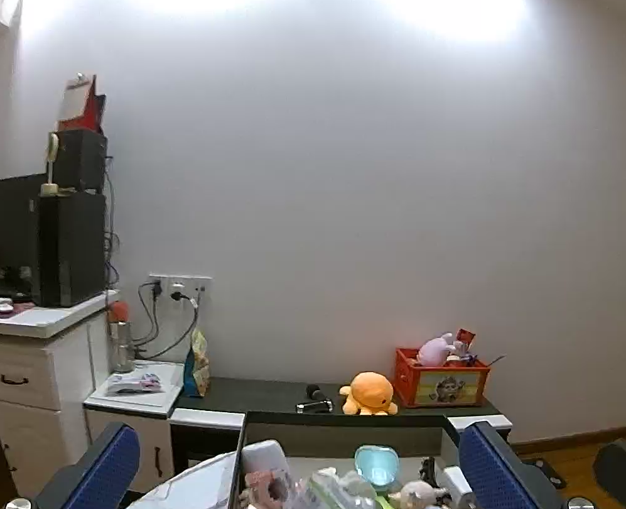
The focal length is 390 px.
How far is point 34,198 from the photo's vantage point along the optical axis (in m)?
0.984

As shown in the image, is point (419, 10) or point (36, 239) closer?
point (36, 239)

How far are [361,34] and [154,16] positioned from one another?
33.00 inches

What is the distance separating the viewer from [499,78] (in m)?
1.430

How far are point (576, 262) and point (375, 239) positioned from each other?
3.331ft

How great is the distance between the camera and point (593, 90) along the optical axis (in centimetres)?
147.7

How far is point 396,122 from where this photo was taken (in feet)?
4.608

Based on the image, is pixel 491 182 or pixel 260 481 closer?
pixel 260 481

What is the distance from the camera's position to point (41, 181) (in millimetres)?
1143

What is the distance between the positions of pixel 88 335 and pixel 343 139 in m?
1.112

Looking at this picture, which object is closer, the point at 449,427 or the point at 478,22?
the point at 449,427

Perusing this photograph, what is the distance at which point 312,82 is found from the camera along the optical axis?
1.366 metres

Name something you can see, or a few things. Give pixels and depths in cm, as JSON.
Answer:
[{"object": "red toy crate", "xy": [441, 379], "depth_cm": 126.3}, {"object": "teal dish", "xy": [376, 464], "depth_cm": 38.8}, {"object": "low bench", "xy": [253, 394], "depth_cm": 128.4}, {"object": "white case", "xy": [264, 454], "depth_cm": 36.4}, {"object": "orange plush octopus", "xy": [368, 394], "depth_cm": 115.9}]

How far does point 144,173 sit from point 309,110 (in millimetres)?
649

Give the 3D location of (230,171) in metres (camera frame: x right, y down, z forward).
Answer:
(-0.295, -0.306, 1.362)

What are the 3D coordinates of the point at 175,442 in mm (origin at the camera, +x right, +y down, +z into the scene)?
(-430, 576, 1049)

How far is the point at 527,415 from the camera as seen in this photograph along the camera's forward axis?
1.554m

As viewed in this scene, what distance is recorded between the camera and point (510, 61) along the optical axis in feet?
4.689
